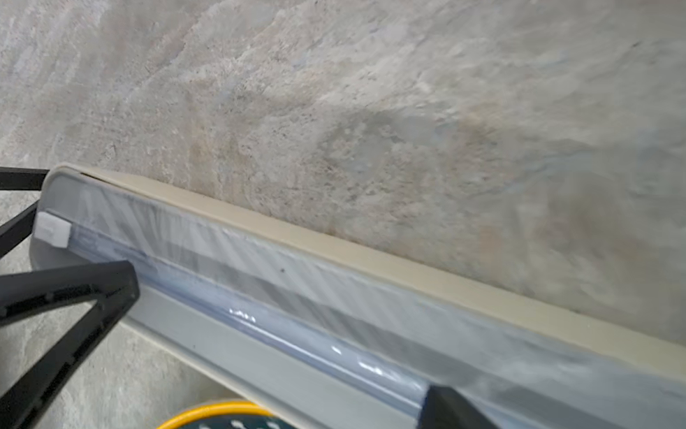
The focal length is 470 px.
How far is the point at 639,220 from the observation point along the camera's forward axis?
0.189 meters

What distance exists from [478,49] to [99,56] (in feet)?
0.689

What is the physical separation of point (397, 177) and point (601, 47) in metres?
0.080

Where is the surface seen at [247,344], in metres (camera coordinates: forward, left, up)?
(0.159, 0.033, -0.040)

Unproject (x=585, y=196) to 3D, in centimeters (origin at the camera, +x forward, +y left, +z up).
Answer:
(19.3, -7.8, 0.8)

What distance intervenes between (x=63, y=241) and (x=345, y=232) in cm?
12.1

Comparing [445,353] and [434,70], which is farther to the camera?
[434,70]

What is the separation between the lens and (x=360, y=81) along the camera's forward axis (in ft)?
0.700

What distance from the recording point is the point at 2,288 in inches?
4.66

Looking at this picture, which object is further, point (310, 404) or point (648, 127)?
point (648, 127)

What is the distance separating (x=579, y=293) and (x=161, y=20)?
0.736ft

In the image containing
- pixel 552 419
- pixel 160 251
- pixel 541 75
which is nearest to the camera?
pixel 552 419

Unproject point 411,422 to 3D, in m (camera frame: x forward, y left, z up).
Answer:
(0.145, -0.015, -0.051)

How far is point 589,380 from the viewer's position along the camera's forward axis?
5.32 inches

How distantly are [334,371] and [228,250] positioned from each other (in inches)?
1.91

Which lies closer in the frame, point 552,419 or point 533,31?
point 552,419

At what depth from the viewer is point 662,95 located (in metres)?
0.187

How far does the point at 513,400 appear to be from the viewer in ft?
0.458

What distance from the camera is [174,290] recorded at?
0.549 feet

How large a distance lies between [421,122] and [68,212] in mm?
153

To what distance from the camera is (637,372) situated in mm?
133

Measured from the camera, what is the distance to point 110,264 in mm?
151

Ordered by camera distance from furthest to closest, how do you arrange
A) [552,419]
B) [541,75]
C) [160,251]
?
[541,75], [160,251], [552,419]
